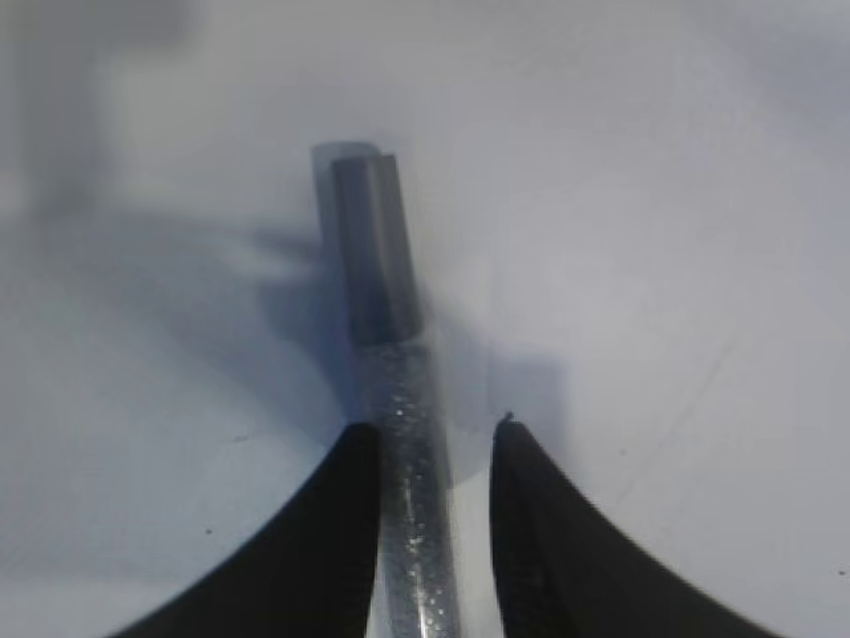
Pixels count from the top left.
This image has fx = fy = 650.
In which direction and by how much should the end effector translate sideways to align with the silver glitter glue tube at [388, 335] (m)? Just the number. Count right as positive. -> -0.009
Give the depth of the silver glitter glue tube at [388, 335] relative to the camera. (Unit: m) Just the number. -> 0.121
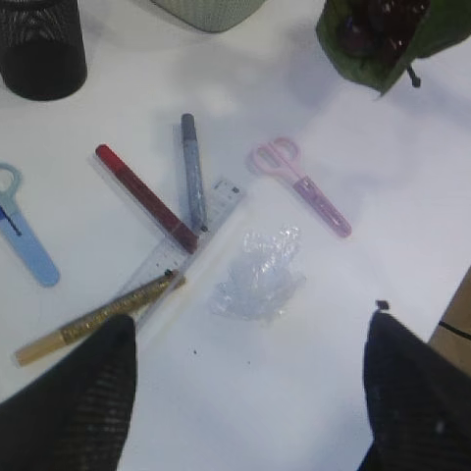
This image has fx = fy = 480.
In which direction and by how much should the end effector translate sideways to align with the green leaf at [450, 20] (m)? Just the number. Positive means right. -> +0.102
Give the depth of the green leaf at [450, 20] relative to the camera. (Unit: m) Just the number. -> 0.247
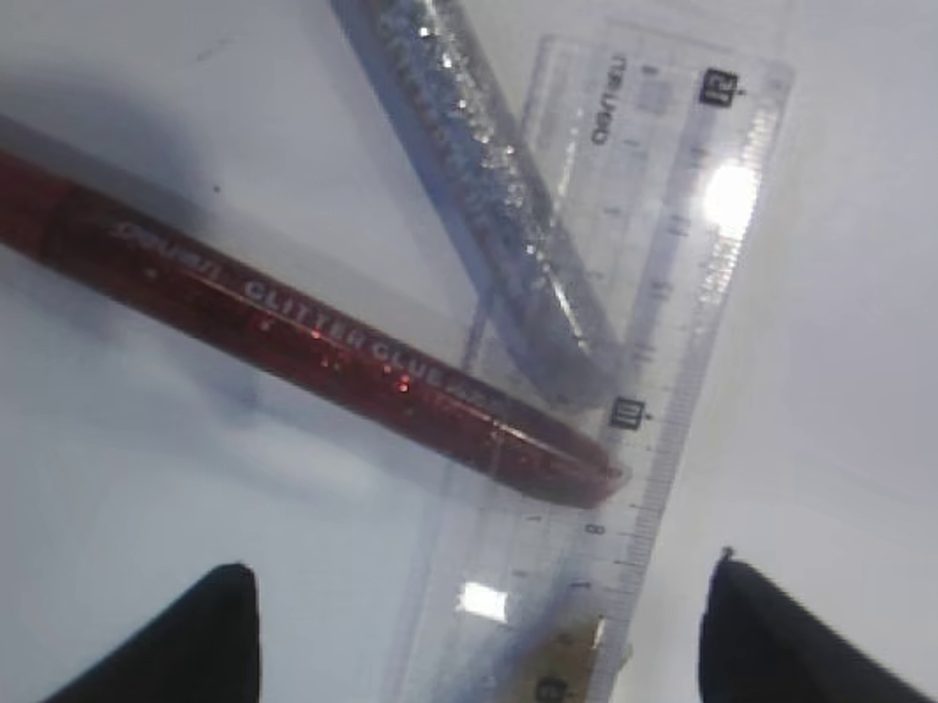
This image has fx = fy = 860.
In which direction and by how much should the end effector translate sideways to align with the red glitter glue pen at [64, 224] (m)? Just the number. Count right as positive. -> -0.062
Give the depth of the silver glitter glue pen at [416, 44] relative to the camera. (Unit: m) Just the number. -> 0.128
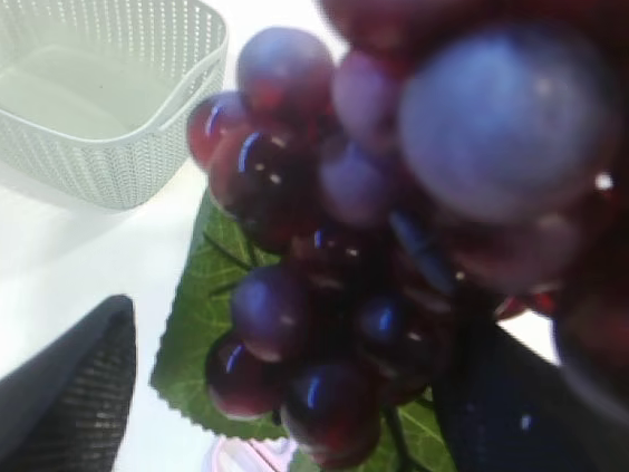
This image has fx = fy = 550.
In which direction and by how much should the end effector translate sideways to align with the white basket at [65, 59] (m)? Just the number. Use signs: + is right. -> -0.181
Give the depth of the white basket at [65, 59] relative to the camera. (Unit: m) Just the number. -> 0.469
